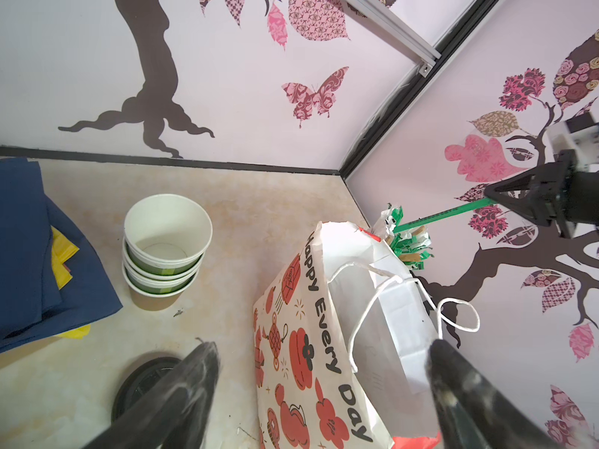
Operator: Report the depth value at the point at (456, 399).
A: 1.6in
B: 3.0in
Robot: B
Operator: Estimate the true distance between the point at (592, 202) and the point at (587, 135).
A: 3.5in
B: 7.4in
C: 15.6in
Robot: A
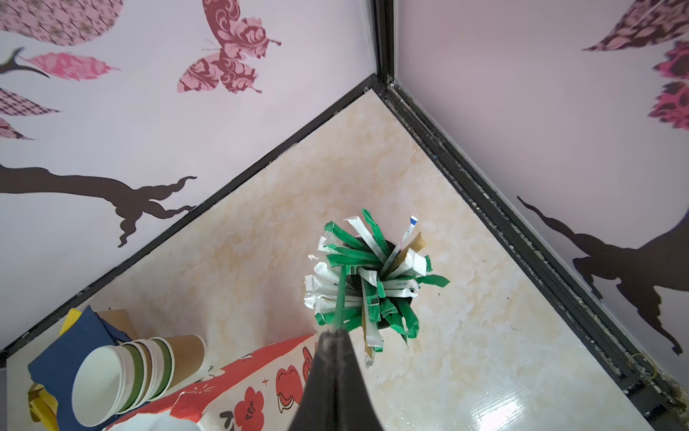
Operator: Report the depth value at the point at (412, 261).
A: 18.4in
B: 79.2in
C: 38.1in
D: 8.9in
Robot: D
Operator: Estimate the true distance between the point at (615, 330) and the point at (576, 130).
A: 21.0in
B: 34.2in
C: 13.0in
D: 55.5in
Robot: C
